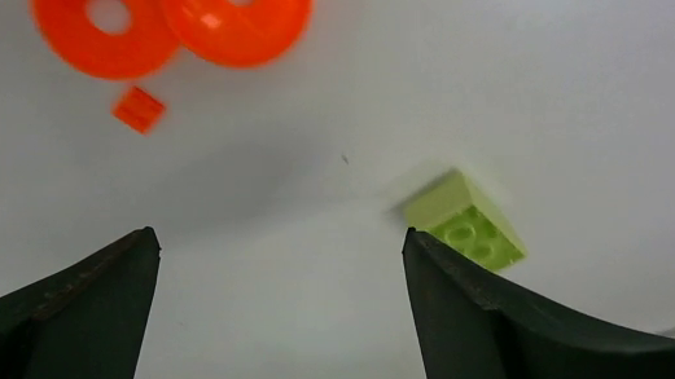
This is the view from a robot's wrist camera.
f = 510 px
**Question:** In a mirror-image copy of the picture, is the tiny orange brick seen at column 139, row 106 farther left than the lime green brick seen at column 467, row 220?
**Answer:** no

**Question:** To stop the tiny orange brick seen at column 139, row 106 from being pushed sideways into the lime green brick seen at column 467, row 220, which side of the tiny orange brick seen at column 139, row 106 should a stopper go on, right or left, as the camera sees it?
**Answer:** right

